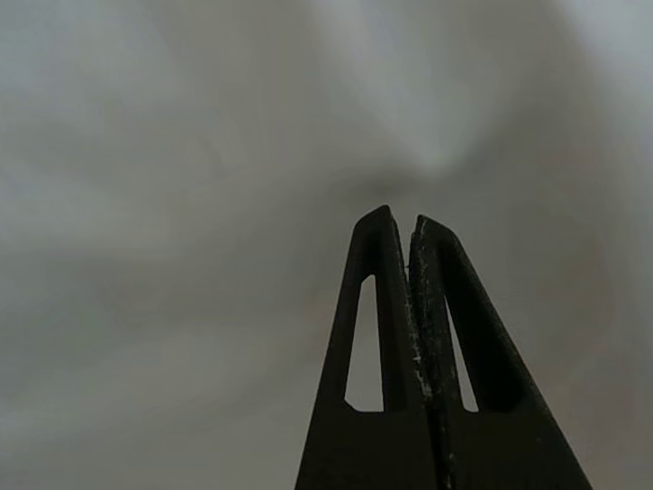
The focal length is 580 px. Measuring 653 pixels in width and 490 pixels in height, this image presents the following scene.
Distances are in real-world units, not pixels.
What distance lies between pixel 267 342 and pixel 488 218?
0.210 ft

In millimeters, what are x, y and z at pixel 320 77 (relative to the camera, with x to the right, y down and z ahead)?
(-1, -33, 118)

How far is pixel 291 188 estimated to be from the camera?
0.419 ft

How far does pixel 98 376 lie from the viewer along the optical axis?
0.158 metres

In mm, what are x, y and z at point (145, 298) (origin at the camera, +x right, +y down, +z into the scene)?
(-44, 13, 145)

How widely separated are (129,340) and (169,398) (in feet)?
0.064

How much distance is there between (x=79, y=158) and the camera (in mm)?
133

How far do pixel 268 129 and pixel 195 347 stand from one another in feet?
0.205

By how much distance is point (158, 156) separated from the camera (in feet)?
0.431

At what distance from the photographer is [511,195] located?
12.1cm

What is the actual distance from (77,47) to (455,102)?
0.080 metres

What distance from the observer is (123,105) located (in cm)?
12.9

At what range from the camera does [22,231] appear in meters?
0.138

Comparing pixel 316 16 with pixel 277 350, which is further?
pixel 277 350

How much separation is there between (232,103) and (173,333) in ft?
0.204

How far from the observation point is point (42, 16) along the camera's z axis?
0.128 metres

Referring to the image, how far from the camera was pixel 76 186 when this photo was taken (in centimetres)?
13.5

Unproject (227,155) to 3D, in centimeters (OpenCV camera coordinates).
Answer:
(-2.1, -1.9, 12.9)

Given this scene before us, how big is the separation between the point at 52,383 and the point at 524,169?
0.131 metres
